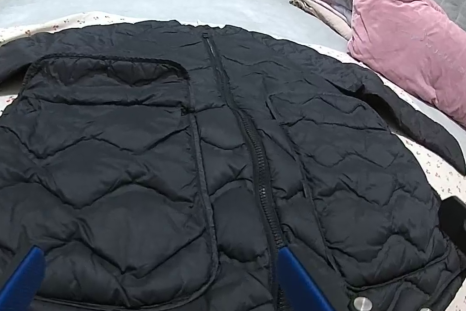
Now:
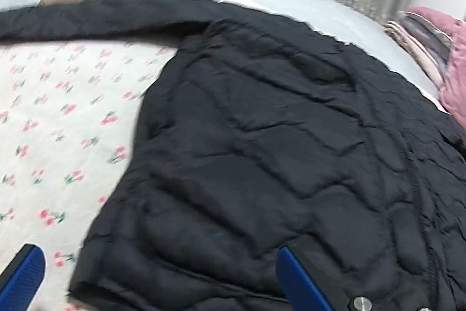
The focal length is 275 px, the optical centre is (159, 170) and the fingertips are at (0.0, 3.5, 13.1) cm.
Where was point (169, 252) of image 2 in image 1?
out of view
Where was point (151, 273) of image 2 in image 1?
out of view
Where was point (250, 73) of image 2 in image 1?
[62, 100]
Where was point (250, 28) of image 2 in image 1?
[67, 55]
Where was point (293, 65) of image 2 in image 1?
[111, 76]
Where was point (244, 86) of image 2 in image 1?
[52, 115]
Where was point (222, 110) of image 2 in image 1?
[25, 144]
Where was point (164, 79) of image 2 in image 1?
out of view
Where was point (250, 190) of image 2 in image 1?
[18, 211]
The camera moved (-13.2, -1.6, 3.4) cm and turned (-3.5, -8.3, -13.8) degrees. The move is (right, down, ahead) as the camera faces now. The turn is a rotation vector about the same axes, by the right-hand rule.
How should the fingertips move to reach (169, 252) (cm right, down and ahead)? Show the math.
In image 1: out of view, so can't triangulate
Depth by eye ≈ 13.7 cm
Right of the camera = (x - centre x) * depth / focal length = (169 - 159) * 13.7 / 275 = 0.5 cm
Down from the camera = (y - centre y) * depth / focal length = (252 - 170) * 13.7 / 275 = 4.1 cm
Offset = (right, down, depth) - fingertips = (0.5, 4.1, 13.7) - (0.0, 3.5, 13.1) = (0.5, 0.6, 0.6) cm
Is that point where the fingertips would close? yes
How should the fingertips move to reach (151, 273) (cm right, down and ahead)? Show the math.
In image 1: out of view, so can't triangulate
Depth by eye ≈ 13.3 cm
Right of the camera ≈ -0.4 cm
Down from the camera ≈ 5.2 cm
Offset = (right, down, depth) - fingertips = (-0.4, 5.2, 13.3) - (0.0, 3.5, 13.1) = (-0.4, 1.7, 0.2) cm
Is that point where the fingertips would close? maybe
